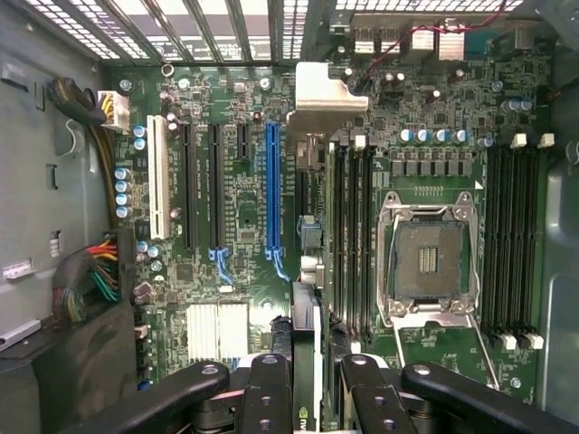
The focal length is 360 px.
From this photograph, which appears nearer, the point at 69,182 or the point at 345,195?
the point at 69,182

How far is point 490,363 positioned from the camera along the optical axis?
0.275 meters

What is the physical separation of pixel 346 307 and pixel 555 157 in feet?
0.619

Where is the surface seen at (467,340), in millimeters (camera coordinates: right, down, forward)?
(139, 93, 275)

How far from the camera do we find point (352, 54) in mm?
247

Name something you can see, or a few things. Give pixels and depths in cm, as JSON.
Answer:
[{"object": "green motherboard", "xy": [236, 272], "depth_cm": 26.6}, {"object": "thin dark rectangular gpu card", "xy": [305, 320], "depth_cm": 13.4}]

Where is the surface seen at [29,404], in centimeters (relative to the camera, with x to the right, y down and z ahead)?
(-10.9, 7.7, 14.8)

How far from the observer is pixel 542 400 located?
274 mm

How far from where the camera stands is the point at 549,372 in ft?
0.879

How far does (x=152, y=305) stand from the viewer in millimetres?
266

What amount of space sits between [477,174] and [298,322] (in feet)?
0.666

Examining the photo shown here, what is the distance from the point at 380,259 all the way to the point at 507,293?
0.339ft

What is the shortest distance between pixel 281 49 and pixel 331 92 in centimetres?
13.2

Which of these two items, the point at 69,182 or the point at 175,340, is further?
the point at 175,340

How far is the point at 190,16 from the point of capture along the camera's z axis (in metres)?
0.185

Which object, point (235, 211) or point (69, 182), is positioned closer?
point (69, 182)

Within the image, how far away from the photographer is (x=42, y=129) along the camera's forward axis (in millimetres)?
193

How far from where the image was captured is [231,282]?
0.252 metres
